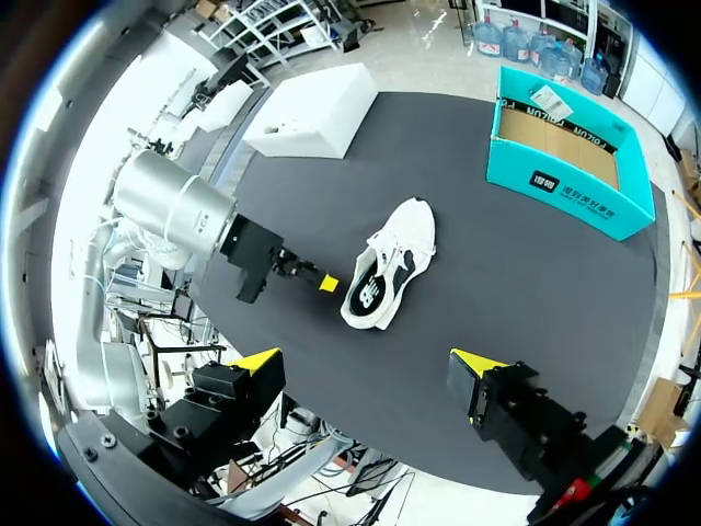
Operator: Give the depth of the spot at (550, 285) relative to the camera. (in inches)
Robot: ~14.4 inches
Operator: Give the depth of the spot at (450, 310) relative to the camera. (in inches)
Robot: ~17.2 inches
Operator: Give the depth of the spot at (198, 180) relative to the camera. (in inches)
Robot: ~8.9 inches
